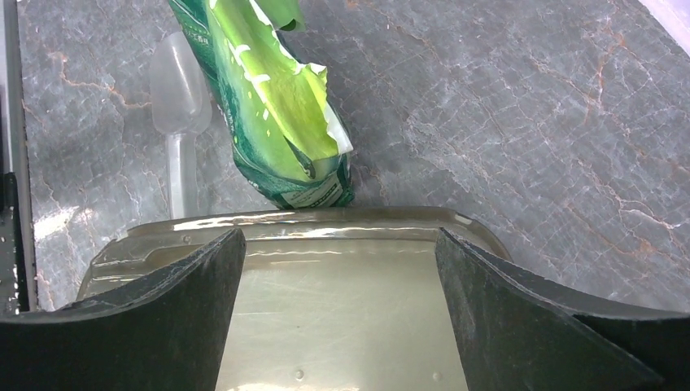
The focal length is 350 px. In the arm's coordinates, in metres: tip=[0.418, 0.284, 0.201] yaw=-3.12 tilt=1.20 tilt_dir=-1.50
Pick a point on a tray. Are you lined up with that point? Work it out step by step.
Tray: at (341, 327)
Spot straight below the gripper: (365, 276)
Gap right in the picture ≈ -0.022 m
Gap up in the picture ≈ -0.045 m
Picture right, in the arm's axes = (cos(yaw), sin(yaw)) = (cos(-3.12), sin(-3.12)) = (-1.000, -0.022)
Picture up, in the arm's axes = (-sin(yaw), cos(yaw)) = (0.022, -1.000)
Move = gap right · picture right + gap up · picture up = -0.022 · (-1.000, -0.022) + (-0.045) · (0.022, -1.000) = (0.021, 0.045) m
New position = tip + move = (0.418, 0.284) + (0.021, 0.045) = (0.439, 0.329) m
Length of the move = √(0.021² + 0.045²) = 0.050 m
Lined up (within 0.02 m)? 0.050 ≥ 0.02, so no
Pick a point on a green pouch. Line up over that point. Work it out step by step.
Green pouch: at (290, 142)
Spot straight below the gripper: (365, 276)
Gap right in the picture ≈ -0.021 m
Gap up in the picture ≈ 0.042 m
Picture right, in the arm's axes = (cos(yaw), sin(yaw)) = (cos(-3.12), sin(-3.12)) = (-1.000, -0.022)
Picture up, in the arm's axes = (-sin(yaw), cos(yaw)) = (0.022, -1.000)
Move = gap right · picture right + gap up · picture up = -0.021 · (-1.000, -0.022) + 0.042 · (0.022, -1.000) = (0.022, -0.042) m
New position = tip + move = (0.418, 0.284) + (0.022, -0.042) = (0.440, 0.242) m
Length of the move = √(0.022² + (-0.042)²) = 0.047 m
Lined up before moving (within 0.02 m)? 0.047 ≥ 0.02, so no
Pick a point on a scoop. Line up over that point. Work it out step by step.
Scoop: at (181, 101)
Spot straight below the gripper: (365, 276)
Gap right in the picture ≈ -0.203 m
Gap up in the picture ≈ 0.196 m
Picture right, in the arm's axes = (cos(yaw), sin(yaw)) = (cos(-3.12), sin(-3.12)) = (-1.000, -0.022)
Picture up, in the arm's axes = (-sin(yaw), cos(yaw)) = (0.022, -1.000)
Move = gap right · picture right + gap up · picture up = -0.203 · (-1.000, -0.022) + 0.196 · (0.022, -1.000) = (0.207, -0.192) m
New position = tip + move = (0.418, 0.284) + (0.207, -0.192) = (0.625, 0.092) m
Length of the move = √(0.207² + (-0.192)²) = 0.282 m
Lined up before moving (within 0.02 m)? 0.282 ≥ 0.02, so no
